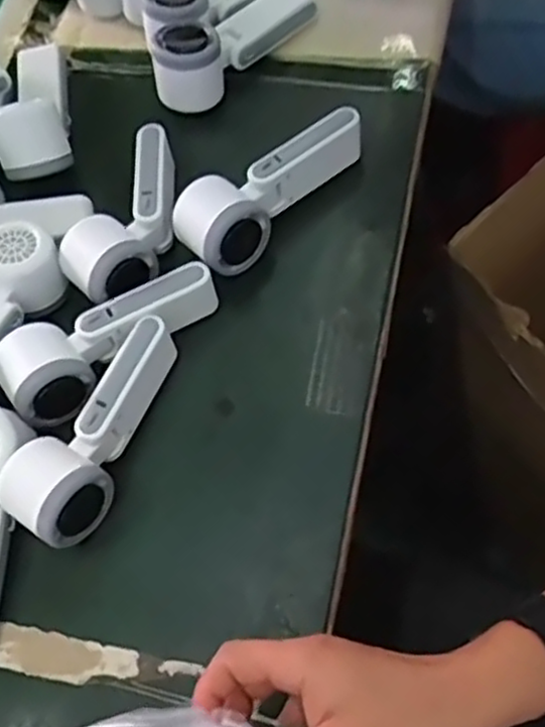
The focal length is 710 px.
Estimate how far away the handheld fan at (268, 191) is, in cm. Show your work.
Opposite edges: (348, 106), (197, 257)
True size ≈ 16.7 cm
Size in the image = √((348 - 197)² + (257 - 106)²) = 214 px
Distance = focal length × true size / size in the image = 710 × 16.7 / 214 = 55.4 cm
